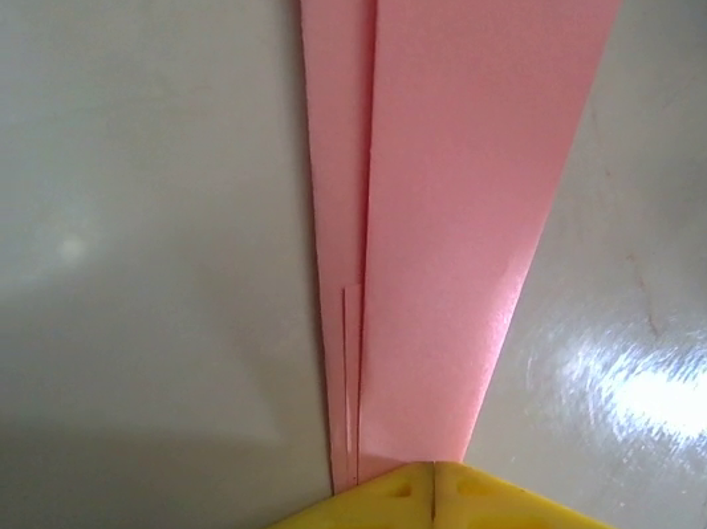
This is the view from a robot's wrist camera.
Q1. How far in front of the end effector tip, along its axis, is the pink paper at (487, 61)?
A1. roughly 1.6 centimeters

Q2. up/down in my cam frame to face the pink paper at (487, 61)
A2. up

